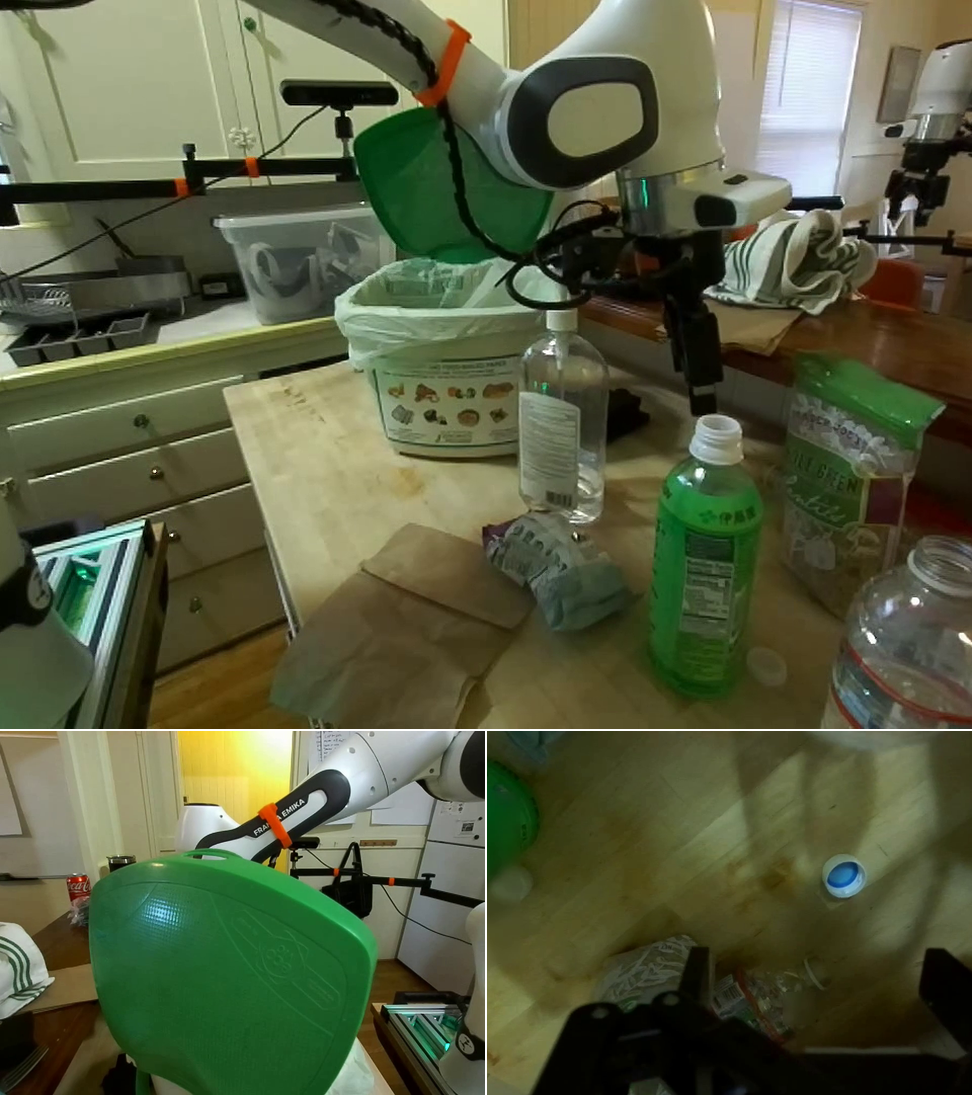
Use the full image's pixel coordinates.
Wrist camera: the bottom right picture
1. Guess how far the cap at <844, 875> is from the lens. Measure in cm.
It's 29.9 centimetres away.
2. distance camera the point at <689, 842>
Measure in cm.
28.2 centimetres.
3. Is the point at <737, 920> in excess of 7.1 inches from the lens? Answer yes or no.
Yes.
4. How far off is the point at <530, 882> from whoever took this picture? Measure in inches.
11.4 inches.
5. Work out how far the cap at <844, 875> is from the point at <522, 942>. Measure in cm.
Straight line: 25.7 centimetres.
